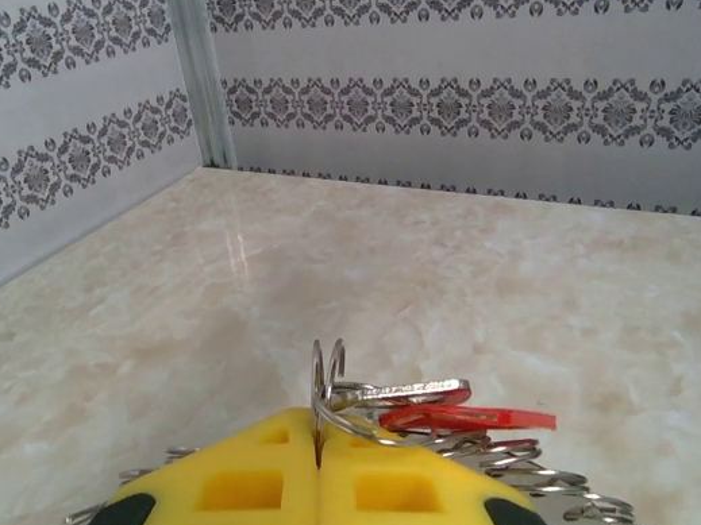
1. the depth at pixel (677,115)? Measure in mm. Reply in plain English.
Seen from the camera, pixel (677,115) lies at a depth of 542 millimeters.
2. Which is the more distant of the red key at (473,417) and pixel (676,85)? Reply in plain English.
Of the two, the red key at (473,417) and pixel (676,85), the farther is pixel (676,85).
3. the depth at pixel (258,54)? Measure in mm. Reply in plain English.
From the viewpoint of this photo, pixel (258,54) is 708 millimeters away.
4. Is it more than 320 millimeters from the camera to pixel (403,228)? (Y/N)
Y
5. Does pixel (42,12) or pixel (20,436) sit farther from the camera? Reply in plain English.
Measured from the camera, the farther of pixel (42,12) and pixel (20,436) is pixel (42,12).
